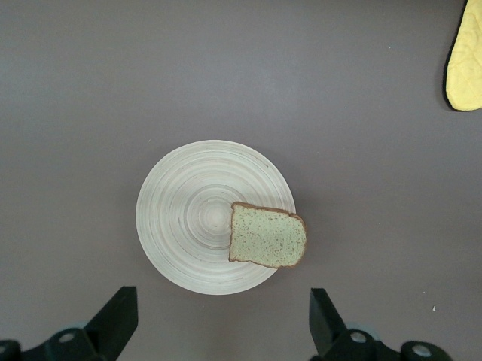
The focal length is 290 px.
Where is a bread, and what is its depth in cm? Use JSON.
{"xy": [268, 236], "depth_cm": 53.1}
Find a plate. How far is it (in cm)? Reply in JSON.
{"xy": [190, 189], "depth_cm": 55.5}
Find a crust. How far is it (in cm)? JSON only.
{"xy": [235, 203], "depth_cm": 54.9}
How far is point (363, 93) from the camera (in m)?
0.532
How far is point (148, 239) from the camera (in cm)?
55.3
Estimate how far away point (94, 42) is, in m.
0.526
